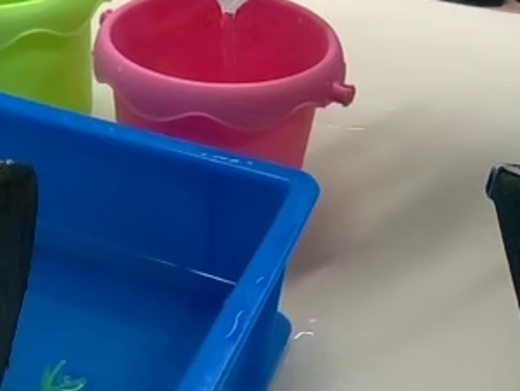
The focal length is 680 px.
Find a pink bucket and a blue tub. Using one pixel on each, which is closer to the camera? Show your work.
Pink bucket: pixel (161, 56), depth ≈ 33.2 cm
Blue tub: pixel (164, 237), depth ≈ 27.0 cm
Compare the depths: 27.0 < 33.2
Answer: blue tub
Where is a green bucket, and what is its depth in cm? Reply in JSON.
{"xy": [26, 32], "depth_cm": 31.5}
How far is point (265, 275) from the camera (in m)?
0.203
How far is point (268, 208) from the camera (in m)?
0.245
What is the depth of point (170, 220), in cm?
26.5
